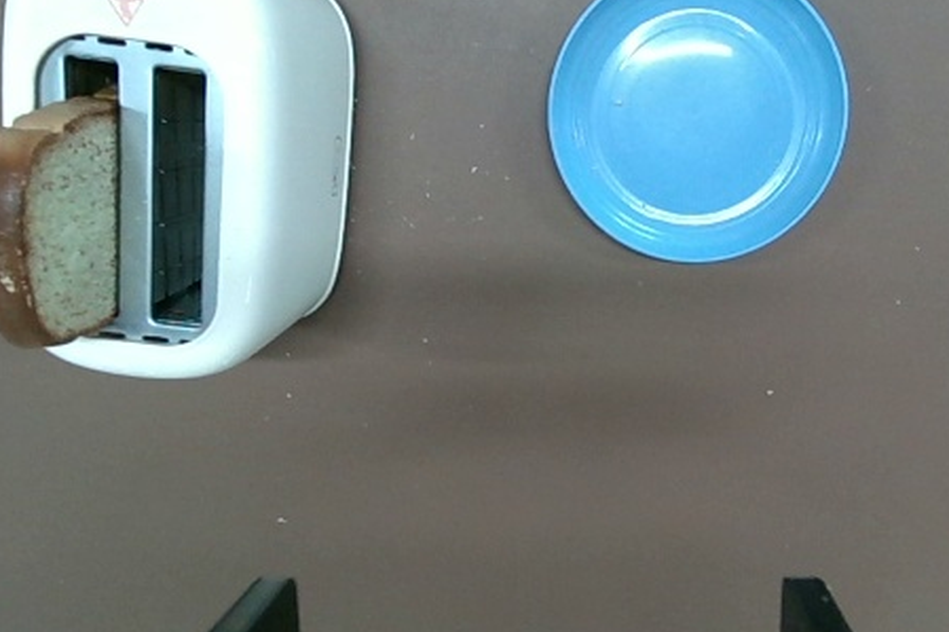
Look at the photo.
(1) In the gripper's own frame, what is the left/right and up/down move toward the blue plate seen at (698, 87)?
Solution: 0.079 m right, then 0.161 m up.
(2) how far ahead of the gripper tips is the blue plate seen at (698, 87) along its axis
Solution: About 0.403 m.
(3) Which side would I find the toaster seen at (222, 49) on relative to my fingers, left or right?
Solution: Left.
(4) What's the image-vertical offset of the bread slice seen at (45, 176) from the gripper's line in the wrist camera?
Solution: 0.093 m up.
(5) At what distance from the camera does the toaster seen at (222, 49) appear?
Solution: About 0.388 m.
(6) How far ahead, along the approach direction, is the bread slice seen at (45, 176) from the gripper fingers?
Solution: About 0.187 m.
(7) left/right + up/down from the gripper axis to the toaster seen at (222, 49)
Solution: 0.167 m left, then 0.155 m up.
